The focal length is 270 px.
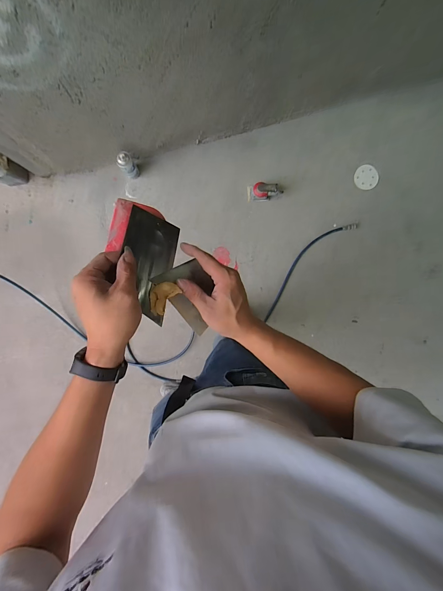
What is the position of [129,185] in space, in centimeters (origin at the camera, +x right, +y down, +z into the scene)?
(-44.0, -52.5, 130.4)

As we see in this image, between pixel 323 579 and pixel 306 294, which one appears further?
pixel 306 294

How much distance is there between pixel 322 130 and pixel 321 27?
454mm

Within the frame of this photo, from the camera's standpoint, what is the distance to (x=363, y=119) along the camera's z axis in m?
1.24

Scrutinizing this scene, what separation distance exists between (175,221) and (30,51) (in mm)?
732

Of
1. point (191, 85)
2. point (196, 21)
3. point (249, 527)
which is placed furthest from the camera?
point (191, 85)

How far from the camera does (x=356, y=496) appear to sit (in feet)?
0.65

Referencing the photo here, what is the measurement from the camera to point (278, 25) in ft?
2.57

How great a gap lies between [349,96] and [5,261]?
5.686ft

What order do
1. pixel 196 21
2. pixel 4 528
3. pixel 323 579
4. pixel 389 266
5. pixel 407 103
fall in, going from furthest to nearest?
pixel 389 266 → pixel 407 103 → pixel 196 21 → pixel 4 528 → pixel 323 579

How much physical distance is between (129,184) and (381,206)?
1.24 metres

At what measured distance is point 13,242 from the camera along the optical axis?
1.30m

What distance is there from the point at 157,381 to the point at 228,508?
3.953 ft

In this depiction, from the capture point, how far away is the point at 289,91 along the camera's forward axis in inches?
42.75

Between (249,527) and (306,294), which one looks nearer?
(249,527)

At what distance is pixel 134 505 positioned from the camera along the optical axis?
273 millimetres

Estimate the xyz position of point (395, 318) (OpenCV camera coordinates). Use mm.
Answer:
(896, 121, 1408)

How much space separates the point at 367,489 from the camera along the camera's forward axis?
20.1cm

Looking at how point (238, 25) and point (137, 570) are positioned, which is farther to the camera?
point (238, 25)

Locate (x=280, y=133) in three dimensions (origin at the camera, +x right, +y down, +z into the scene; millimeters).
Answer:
(278, -763, 1287)

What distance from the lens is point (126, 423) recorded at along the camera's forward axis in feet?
4.30

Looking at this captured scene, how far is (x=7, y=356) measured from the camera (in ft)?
4.28

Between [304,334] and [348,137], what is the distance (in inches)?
37.12
